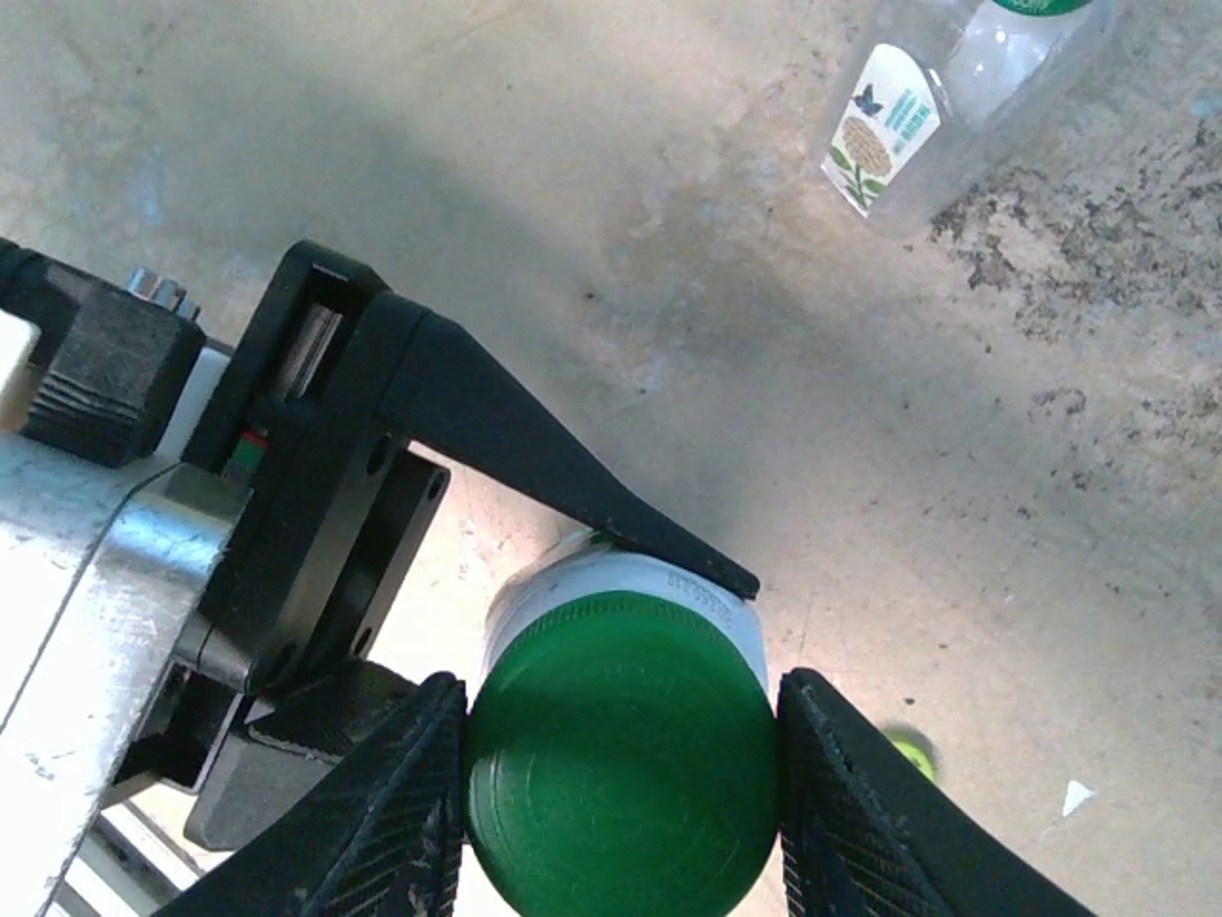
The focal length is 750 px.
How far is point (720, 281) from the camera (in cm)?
30.3
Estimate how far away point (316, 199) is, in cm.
31.0
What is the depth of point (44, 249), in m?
0.310
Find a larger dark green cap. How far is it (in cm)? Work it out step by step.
Pixel: (625, 765)
Edge pixels: (466, 754), (778, 754)
Size in pixels = 778 − 466 = 312 px
Actual size ≈ 3.7 cm
Distance = focal length × actual size ÷ size in pixels = 750 × 3.7 ÷ 312 = 8.9 cm
